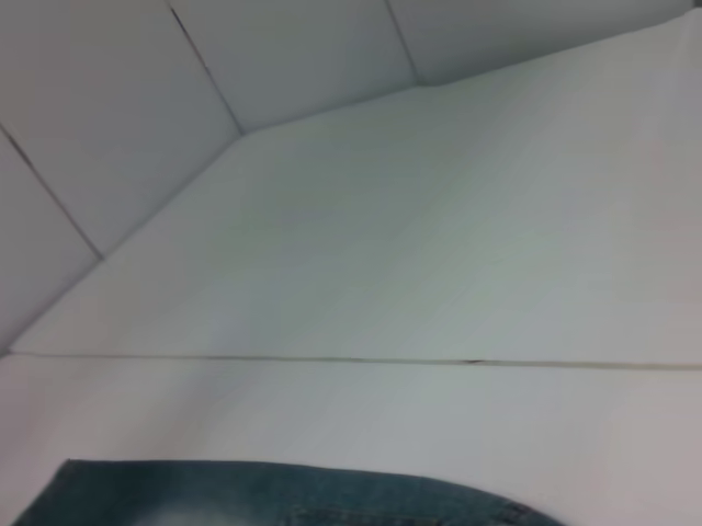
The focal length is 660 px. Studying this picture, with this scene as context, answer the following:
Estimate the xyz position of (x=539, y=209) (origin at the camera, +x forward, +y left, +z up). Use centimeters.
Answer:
(59.9, -16.3, 4.9)

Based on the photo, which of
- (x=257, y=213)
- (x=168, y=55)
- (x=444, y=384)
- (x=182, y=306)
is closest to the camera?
(x=444, y=384)

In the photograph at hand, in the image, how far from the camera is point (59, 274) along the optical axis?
0.979 meters

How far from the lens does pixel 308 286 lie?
26.57 inches

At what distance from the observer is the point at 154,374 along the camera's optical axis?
2.200ft

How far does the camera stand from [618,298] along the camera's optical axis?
1.519ft

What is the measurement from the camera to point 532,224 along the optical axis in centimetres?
58.5

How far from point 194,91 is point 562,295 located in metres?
0.868

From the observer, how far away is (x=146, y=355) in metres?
0.710

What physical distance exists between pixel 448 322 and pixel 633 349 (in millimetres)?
146

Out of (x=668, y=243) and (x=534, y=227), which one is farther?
(x=534, y=227)

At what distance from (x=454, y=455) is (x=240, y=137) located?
94.7 cm

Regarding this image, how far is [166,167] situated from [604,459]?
92.1cm

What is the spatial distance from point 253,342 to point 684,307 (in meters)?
0.371

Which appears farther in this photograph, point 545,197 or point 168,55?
point 168,55

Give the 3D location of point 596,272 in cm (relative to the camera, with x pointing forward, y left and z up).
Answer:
(49.6, -17.7, -0.6)

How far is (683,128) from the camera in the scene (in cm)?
60.1

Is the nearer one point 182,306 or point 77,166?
point 182,306

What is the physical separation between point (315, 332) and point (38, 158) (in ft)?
1.914

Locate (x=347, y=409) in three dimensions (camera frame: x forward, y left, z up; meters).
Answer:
(0.494, 0.008, -0.108)

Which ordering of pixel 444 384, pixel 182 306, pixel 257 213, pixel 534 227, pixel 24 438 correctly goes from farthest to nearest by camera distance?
1. pixel 257 213
2. pixel 182 306
3. pixel 24 438
4. pixel 534 227
5. pixel 444 384

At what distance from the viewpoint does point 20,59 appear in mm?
932

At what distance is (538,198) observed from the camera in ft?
2.019
